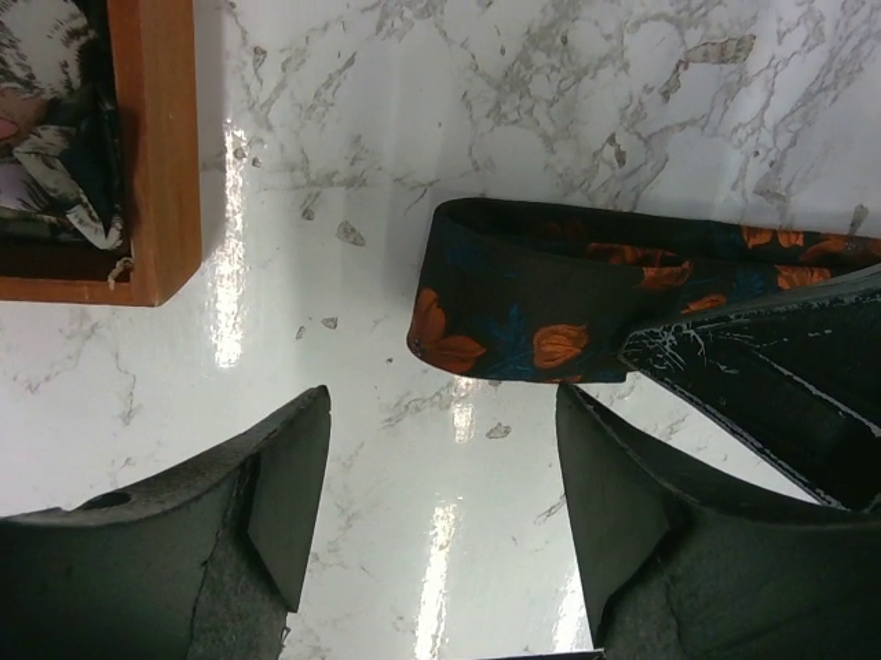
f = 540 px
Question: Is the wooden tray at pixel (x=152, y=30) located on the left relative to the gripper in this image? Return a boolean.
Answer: True

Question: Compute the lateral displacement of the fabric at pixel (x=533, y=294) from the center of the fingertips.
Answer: Right by 2.7 cm.

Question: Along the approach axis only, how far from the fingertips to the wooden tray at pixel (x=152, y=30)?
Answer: Approximately 5.2 cm.

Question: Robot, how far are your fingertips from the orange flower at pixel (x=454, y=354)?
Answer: Approximately 2.6 cm.

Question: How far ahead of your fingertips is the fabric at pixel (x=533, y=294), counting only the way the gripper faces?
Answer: Approximately 3.2 cm.

